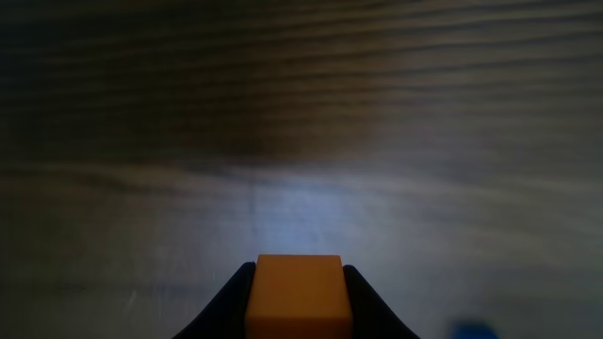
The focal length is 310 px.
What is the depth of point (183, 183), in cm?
16.8
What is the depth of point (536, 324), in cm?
19.7
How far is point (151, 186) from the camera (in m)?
0.168
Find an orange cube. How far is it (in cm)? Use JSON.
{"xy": [298, 305], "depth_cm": 7.6}
